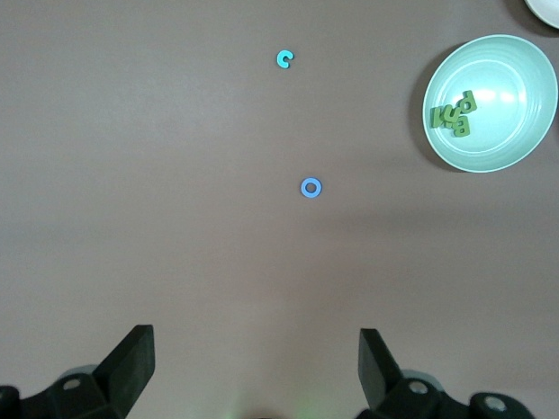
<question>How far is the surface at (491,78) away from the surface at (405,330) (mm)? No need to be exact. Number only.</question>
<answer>444</answer>
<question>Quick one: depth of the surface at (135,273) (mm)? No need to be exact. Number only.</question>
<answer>623</answer>
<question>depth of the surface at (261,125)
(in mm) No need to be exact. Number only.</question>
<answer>558</answer>
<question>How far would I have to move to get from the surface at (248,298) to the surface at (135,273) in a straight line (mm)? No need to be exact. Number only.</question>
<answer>209</answer>
